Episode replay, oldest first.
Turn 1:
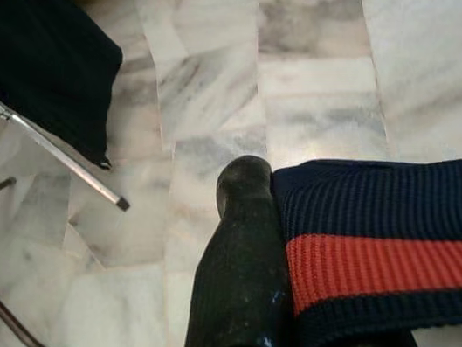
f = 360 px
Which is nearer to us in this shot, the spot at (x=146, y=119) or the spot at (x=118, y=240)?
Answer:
spot at (x=118, y=240)
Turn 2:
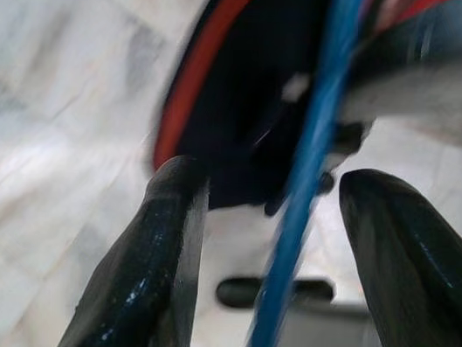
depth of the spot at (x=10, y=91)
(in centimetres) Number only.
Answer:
75.1
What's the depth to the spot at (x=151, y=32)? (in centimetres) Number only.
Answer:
81.2
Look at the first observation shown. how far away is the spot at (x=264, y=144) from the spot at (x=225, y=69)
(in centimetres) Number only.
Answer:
27.9
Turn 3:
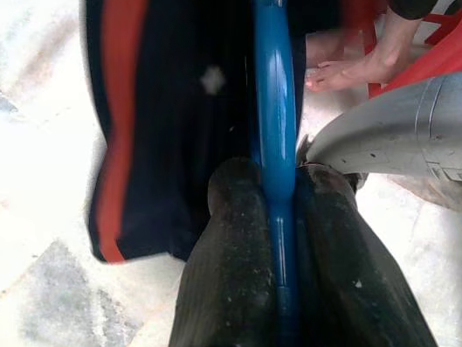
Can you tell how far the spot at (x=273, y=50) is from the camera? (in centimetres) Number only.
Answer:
8.5
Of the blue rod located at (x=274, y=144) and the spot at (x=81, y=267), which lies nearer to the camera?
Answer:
blue rod located at (x=274, y=144)
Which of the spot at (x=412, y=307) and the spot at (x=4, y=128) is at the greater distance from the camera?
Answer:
spot at (x=4, y=128)
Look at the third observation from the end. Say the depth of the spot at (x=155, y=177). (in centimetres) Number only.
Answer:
91.4
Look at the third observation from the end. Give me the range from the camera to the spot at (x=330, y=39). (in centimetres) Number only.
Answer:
91.5
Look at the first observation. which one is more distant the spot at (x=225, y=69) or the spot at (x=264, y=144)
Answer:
spot at (x=225, y=69)
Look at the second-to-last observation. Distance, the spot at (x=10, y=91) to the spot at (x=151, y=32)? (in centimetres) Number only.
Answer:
32.2
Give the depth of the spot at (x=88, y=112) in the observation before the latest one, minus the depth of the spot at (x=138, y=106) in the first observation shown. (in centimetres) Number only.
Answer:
-28.4
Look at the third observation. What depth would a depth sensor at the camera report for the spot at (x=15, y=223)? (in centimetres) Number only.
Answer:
67.7
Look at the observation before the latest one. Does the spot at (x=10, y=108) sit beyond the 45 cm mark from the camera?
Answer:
yep
